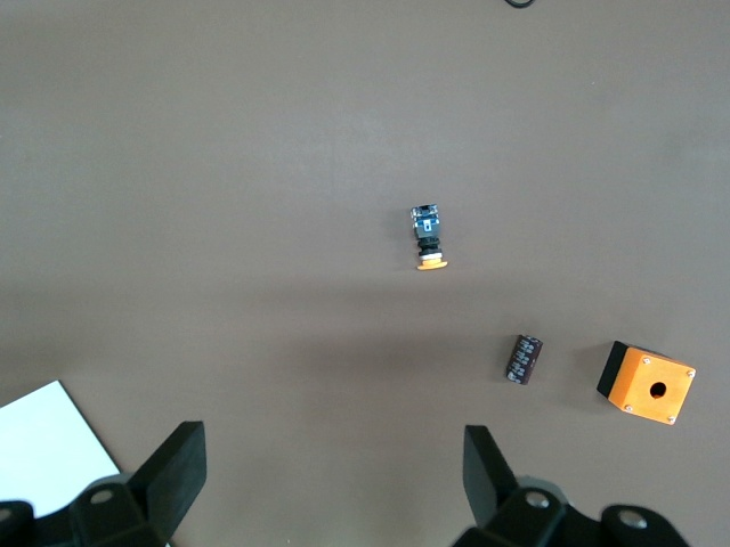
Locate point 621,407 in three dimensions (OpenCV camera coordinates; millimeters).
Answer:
(319, 167, 552)

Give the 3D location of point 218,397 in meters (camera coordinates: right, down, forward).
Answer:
(-0.210, 0.171, 0.618)

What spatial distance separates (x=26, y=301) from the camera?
60.0cm

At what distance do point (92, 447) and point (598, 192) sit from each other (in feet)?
2.527

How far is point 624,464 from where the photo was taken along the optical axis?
62.8 cm

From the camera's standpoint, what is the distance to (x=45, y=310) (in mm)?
602

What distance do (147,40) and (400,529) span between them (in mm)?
751

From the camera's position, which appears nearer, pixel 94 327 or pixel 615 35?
pixel 615 35

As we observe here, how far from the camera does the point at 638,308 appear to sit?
594mm

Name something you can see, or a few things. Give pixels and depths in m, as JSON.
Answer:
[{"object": "orange-yellow-capped button", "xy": [429, 237], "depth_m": 0.550}, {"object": "dark cylinder", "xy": [524, 358], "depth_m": 0.579}, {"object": "orange box", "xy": [647, 383], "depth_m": 0.546}]

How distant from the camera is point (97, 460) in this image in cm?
60.7

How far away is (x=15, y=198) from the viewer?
580mm

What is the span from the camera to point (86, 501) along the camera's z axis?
11.5 centimetres

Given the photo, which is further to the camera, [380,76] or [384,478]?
[384,478]

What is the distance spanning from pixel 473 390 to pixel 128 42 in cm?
64.1

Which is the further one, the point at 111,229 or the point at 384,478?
the point at 384,478

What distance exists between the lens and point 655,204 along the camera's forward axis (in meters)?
0.573

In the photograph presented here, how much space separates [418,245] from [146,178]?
367 mm
